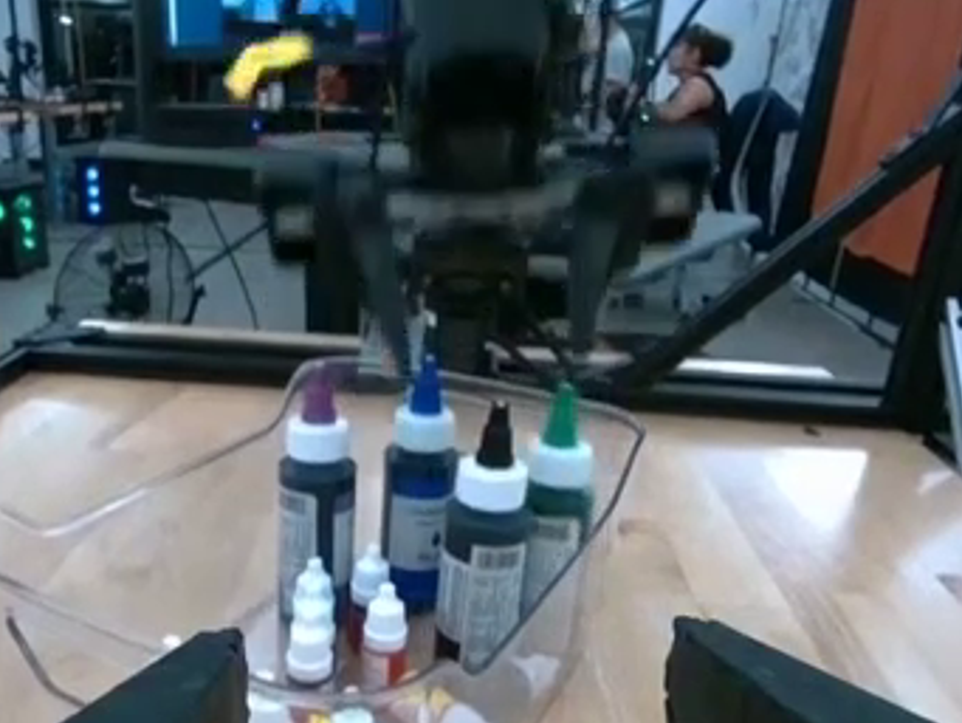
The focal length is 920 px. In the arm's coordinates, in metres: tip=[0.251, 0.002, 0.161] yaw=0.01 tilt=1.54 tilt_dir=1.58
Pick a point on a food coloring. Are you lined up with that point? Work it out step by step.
Food coloring: at (424, 521)
Going straight down, the gripper lands: below the image
Offset right in the image ≈ 0.016 m
Offset up in the image ≈ 0.246 m
Image right, in the arm's axes = (cos(yaw), sin(yaw)) = (cos(0.01), sin(0.01)) = (1.000, 0.010)
Image up, in the arm's axes = (-sin(yaw), cos(yaw)) = (-0.010, 1.000)
Move = offset right × image right + offset up × image up = 0.016 × (1.000, 0.010) + 0.246 × (-0.010, 1.000) = (0.014, 0.246) m
New position = tip + move = (0.251, 0.002) + (0.014, 0.246) = (0.265, 0.248) m
Length of the move = √(0.014² + 0.246²) = 0.246 m
Lined up (within 0.02 m)? 0.246 ≥ 0.02, so no
